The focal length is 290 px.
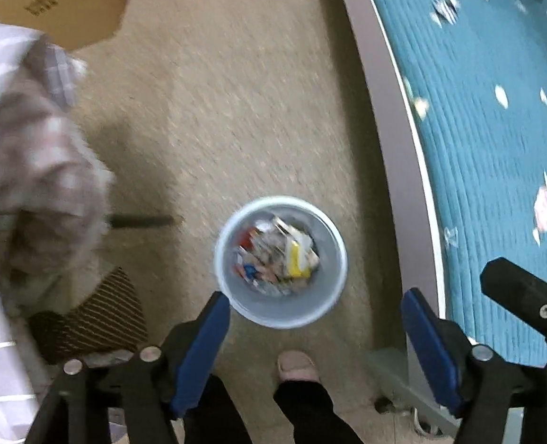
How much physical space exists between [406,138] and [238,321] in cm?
63.2

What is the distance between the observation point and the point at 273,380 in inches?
30.34

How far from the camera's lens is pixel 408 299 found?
10.3cm

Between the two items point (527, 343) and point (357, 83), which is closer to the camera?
point (527, 343)

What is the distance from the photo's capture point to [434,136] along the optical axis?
16.22 inches

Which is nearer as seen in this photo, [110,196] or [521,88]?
[521,88]

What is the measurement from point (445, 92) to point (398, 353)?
0.69 meters

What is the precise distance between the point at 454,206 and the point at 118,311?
607 millimetres

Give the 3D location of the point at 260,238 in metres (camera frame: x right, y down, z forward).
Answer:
(-0.031, 0.040, 0.711)

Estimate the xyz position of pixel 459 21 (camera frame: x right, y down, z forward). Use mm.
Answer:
(413, -475, 453)

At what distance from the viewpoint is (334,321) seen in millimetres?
795

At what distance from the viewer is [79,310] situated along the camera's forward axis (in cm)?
35.0

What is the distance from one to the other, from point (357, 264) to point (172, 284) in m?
0.54

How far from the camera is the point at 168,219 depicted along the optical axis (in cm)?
71.9

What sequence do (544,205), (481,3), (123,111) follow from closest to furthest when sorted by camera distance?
(544,205) → (481,3) → (123,111)

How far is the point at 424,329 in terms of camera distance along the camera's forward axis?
0.284ft

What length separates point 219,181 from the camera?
0.82 m

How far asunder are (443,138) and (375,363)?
61.1cm

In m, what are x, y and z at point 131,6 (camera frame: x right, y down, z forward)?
(-0.649, -0.896, 0.876)

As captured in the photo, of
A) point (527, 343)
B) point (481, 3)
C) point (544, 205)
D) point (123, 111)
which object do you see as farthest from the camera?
point (123, 111)

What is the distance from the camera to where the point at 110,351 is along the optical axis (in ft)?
1.54

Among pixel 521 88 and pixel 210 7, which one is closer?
pixel 521 88

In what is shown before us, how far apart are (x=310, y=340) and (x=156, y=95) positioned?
0.90 metres
